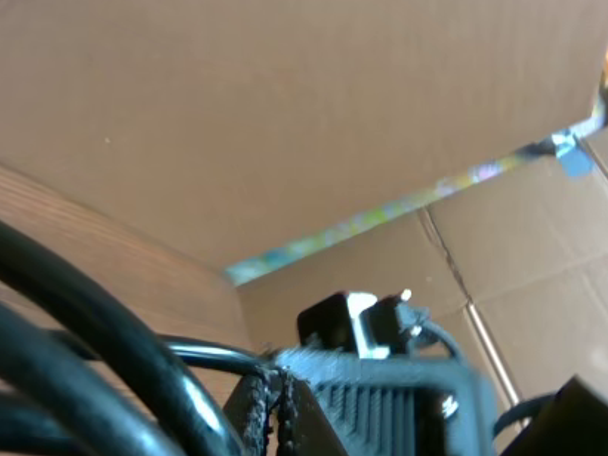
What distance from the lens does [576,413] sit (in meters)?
0.214

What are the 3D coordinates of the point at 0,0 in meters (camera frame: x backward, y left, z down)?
(-0.387, 0.255, -0.191)

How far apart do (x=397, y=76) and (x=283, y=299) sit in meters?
0.547

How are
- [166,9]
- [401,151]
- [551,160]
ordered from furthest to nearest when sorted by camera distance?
1. [551,160]
2. [401,151]
3. [166,9]

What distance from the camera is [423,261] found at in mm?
929

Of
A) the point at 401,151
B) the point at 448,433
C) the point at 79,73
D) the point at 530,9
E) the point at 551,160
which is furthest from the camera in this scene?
the point at 551,160

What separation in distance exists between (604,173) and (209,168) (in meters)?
0.686

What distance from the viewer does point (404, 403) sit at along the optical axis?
15.8 cm

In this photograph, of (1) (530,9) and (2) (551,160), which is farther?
(2) (551,160)

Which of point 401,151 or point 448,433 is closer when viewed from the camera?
point 448,433

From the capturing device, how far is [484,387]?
6.67 inches

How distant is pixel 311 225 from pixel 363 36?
447 mm

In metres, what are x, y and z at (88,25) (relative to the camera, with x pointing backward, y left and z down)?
(-0.432, 0.200, -0.186)

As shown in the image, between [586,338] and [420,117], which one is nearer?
[420,117]

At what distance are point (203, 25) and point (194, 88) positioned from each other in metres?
0.083

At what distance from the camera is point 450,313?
884 mm

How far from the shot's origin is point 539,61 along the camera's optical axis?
2.188 feet

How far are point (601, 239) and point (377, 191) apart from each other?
381 mm

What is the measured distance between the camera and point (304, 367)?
0.143 meters

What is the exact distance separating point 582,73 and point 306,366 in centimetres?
75.3

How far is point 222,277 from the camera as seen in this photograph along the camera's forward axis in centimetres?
99.5

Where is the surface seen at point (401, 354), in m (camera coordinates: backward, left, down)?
(-0.235, -0.047, 0.061)

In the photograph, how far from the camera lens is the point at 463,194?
94.2 centimetres
